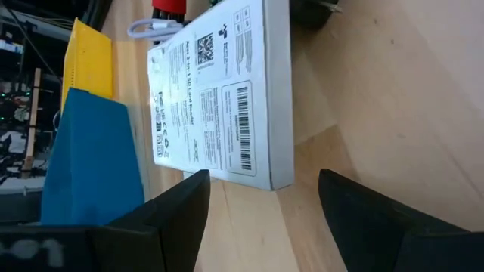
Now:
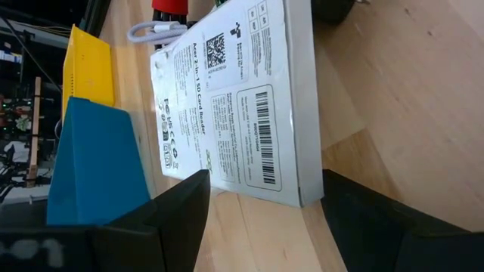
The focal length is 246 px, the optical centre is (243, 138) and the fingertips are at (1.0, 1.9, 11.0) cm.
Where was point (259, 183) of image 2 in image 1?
[238, 169]
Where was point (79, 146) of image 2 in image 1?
[76, 136]
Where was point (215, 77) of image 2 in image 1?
[204, 73]
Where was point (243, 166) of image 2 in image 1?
[224, 154]
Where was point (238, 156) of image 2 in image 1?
[221, 145]
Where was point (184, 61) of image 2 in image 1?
[178, 57]
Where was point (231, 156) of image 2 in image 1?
[215, 145]
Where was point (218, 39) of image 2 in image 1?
[207, 38]
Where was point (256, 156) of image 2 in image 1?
[236, 144]
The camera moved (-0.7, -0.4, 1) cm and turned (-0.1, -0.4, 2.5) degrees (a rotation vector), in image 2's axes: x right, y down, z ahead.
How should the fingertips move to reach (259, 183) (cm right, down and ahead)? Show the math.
In image 1: (238, 169)
Lens distortion: small
With the camera's turn undone = (238, 169) rotated by (0.1, 0.4, -2.5) degrees = (241, 169)
Parallax in x = 241 - 259 = -18 px
Pixels from centre = 241 - 243 = -2 px
Depth = (focal length × move right - pixels from centre × move ahead) / parallax = (246 × (-0.7) - (-2) × 1) / (-18) = (-172.2 - (-2)) / (-18) = -170.2 / (-18) = 9.5 cm
Right of the camera = (x - centre x) × depth / focal length = (259 - 243) × 9.5 / 246 = 0.6 cm
Down from the camera = (y - centre y) × depth / focal length = (183 - 138) × 9.5 / 246 = 1.7 cm
From the fingertips = (right, down, depth) - fingertips = (0.6, 1.7, 9.5) - (1.0, 1.9, 11.0) = (-0.4, -0.2, -1.5) cm
Between the fingers? yes
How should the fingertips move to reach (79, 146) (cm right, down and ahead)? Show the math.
In image 1: (76, 136)
Lens distortion: small
With the camera's turn undone = (76, 136) rotated by (0.1, 0.4, -2.5) degrees = (79, 143)
Parallax in y = 143 - 146 = -3 px, too small to triangulate
Estimated depth ≈ 24.6 cm
Right of the camera ≈ -16.7 cm
Down from the camera ≈ 0.8 cm
From the fingertips = (right, down, depth) - fingertips = (-16.7, 0.8, 24.6) - (1.0, 1.9, 11.0) = (-17.7, -1.1, 13.6) cm
Between the fingers? no
